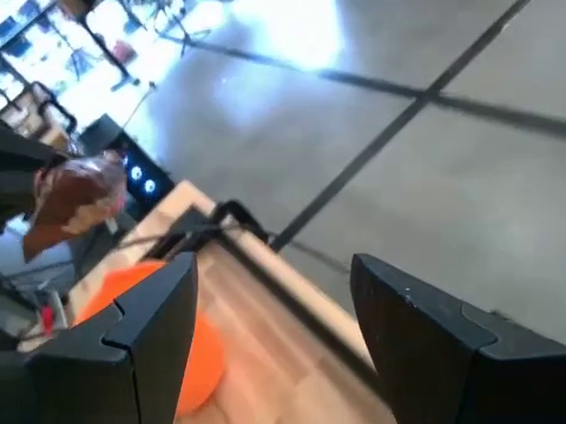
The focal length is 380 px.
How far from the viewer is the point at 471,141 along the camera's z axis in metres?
1.58

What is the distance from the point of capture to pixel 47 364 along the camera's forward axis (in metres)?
0.04

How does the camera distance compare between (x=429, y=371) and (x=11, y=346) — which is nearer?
(x=429, y=371)

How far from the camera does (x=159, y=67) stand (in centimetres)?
384.2

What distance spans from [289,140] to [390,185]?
71.0cm

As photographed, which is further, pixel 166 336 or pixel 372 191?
pixel 372 191

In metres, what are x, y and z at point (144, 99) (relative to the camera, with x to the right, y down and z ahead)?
(-1.328, -1.080, 3.551)

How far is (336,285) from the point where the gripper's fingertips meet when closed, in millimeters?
1370

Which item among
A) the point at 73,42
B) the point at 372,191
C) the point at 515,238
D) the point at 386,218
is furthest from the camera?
the point at 73,42

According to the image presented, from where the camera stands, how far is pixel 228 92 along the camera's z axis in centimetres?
284.4

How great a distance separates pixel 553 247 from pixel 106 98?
4064 mm

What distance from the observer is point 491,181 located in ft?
4.70

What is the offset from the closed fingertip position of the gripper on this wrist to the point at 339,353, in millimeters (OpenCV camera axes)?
(59, 134, 308)

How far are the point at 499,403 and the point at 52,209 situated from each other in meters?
0.16

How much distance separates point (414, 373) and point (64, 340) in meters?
0.07

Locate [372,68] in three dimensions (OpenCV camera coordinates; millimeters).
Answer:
(494, -804, 2191)

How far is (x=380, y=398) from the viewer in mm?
379

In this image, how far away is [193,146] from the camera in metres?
2.58

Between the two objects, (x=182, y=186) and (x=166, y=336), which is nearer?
(x=166, y=336)

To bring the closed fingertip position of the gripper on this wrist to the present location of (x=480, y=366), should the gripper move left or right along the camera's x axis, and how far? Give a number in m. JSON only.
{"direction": "right", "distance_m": 0.029}

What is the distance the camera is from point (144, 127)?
3.17 metres

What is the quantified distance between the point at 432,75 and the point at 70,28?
3.50 m

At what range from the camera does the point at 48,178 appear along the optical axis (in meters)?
0.15

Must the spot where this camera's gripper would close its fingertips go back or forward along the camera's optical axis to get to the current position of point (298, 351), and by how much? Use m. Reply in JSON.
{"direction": "forward", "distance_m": 0.334}

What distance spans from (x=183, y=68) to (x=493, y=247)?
3.19 metres

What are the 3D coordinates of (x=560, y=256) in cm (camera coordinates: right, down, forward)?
(80.5, 12.9, 118.7)

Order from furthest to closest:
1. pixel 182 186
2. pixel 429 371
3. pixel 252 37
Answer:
pixel 252 37 > pixel 182 186 > pixel 429 371
